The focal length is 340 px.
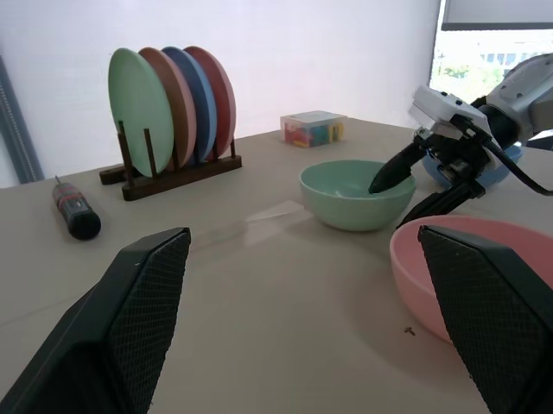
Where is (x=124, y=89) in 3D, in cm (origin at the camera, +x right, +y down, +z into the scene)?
(-24.4, -19.3, 54.9)

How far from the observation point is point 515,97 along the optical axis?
1.056 feet

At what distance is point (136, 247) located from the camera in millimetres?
80

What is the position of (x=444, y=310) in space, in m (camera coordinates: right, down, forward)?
(0.045, 0.027, 0.090)

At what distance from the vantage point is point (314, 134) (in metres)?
0.749

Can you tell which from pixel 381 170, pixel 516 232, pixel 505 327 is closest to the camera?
pixel 505 327

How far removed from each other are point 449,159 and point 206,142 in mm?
371

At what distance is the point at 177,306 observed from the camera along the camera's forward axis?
0.297 ft

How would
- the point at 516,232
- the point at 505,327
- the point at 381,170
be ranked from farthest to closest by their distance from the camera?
the point at 381,170 → the point at 516,232 → the point at 505,327

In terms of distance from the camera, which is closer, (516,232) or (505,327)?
(505,327)

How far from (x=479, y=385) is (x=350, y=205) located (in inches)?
11.44

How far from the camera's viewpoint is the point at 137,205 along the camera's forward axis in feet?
1.643

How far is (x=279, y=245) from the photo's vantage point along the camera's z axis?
0.378 m

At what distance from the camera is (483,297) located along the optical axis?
73 millimetres

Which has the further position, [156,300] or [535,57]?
[535,57]

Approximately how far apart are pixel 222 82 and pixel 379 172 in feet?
0.939

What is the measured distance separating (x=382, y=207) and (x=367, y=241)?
4.1cm

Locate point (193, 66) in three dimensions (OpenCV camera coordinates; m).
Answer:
(-0.122, -0.212, 0.509)

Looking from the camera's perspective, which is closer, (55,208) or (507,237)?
(507,237)

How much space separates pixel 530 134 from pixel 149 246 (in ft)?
1.259

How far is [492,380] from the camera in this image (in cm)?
7.1

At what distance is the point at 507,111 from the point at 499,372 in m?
0.335

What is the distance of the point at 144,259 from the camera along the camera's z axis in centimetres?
7.3
